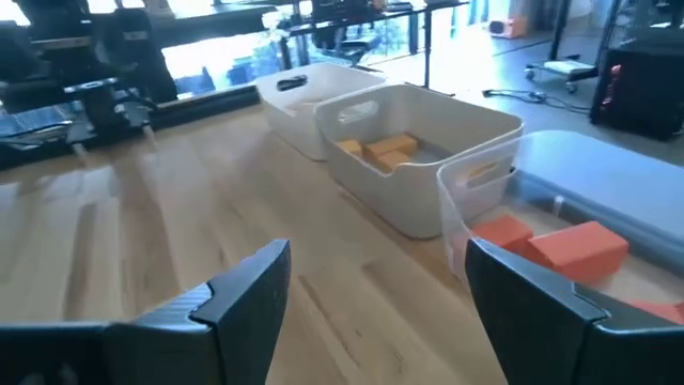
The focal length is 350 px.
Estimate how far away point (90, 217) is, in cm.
40.2
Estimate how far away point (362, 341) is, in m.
0.230
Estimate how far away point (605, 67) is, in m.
2.292
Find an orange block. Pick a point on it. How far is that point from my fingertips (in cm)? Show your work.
Where the fingertips would meet: at (382, 252), depth ≈ 10.9 cm
Orange block: at (583, 250), depth ≈ 23.7 cm
Forward = object depth - fingertip depth = 23.7 - 10.9 = 12.8 cm
Right of the fingertips ≈ 15.1 cm
Down from the fingertips ≈ 2.1 cm
Total distance = sqrt(forward^2 + right^2 + down^2) = sqrt(12.8^2 + 15.1^2 + 2.1^2) = 19.9 cm
